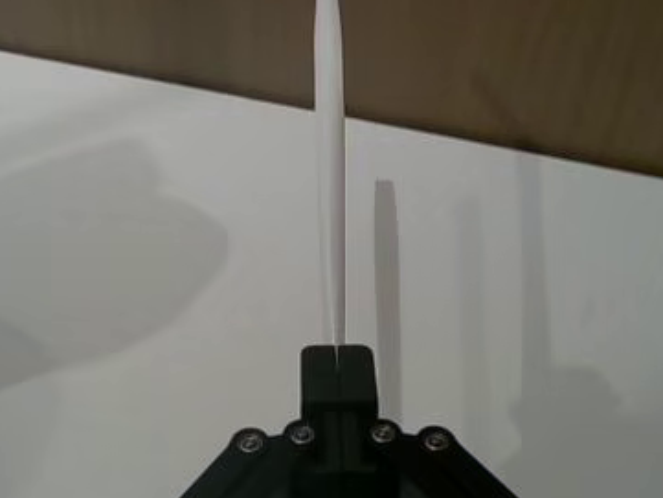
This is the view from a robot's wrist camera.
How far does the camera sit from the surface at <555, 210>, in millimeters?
324mm

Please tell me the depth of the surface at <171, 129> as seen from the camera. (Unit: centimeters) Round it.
35cm

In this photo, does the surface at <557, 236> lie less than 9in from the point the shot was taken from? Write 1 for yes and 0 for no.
0

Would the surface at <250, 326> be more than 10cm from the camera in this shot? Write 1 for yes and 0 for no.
1

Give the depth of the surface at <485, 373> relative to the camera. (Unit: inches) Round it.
10in

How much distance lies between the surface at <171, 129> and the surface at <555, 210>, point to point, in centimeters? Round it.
18cm

